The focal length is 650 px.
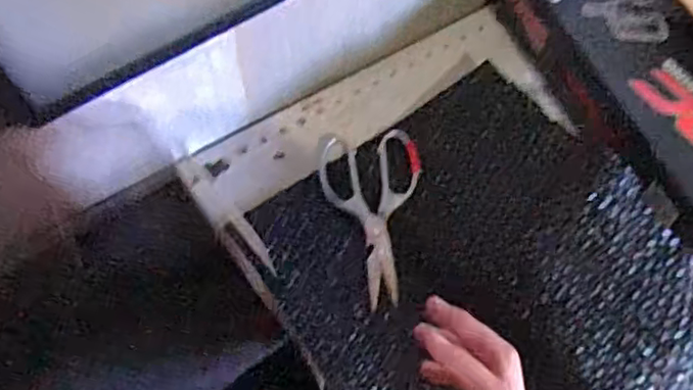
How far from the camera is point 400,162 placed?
71.6 centimetres

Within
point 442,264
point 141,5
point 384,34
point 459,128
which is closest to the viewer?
point 141,5

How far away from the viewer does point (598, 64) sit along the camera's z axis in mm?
653

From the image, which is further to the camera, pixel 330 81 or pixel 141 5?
pixel 330 81

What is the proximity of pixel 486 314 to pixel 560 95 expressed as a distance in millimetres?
271

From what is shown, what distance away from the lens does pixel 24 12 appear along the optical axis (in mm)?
507

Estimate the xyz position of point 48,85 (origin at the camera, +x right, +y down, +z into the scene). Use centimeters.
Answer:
(-25.2, -9.3, 54.8)

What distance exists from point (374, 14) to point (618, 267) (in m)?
0.39

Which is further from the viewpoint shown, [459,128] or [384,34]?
[384,34]

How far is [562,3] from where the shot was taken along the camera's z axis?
2.279 feet

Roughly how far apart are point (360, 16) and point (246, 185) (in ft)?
0.76

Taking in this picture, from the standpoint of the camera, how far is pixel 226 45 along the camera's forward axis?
0.65 m

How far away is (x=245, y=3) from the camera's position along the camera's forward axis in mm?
633

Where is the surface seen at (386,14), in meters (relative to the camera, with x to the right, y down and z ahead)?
(0.047, -0.212, 0.760)

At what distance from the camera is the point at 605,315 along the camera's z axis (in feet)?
1.85

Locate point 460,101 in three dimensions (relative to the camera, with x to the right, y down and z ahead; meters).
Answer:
(0.129, -0.106, 0.735)

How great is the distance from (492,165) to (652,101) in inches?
6.50

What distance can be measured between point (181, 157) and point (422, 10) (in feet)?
1.11

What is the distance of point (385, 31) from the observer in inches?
30.89

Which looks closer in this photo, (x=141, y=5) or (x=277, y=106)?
(x=141, y=5)

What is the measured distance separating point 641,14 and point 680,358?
35.6 centimetres

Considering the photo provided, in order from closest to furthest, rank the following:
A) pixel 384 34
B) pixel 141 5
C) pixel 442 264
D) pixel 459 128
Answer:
pixel 141 5 → pixel 442 264 → pixel 459 128 → pixel 384 34

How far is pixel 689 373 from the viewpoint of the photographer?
1.826 ft
